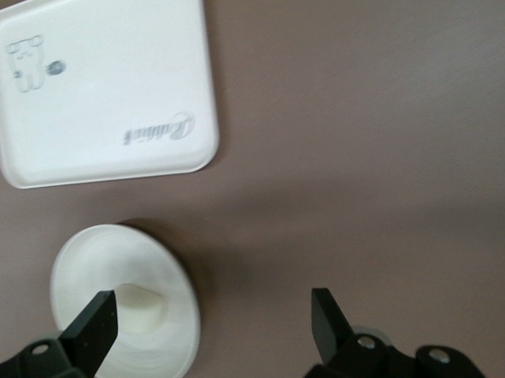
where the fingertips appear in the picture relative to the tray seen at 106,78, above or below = below
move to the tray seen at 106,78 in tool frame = left: 13.1 cm, up: 14.2 cm and forward: 22.1 cm
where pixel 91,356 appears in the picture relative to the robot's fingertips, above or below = below
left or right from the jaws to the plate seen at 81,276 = left
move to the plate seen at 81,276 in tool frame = left: 17.6 cm, down: 9.1 cm and forward: 23.0 cm
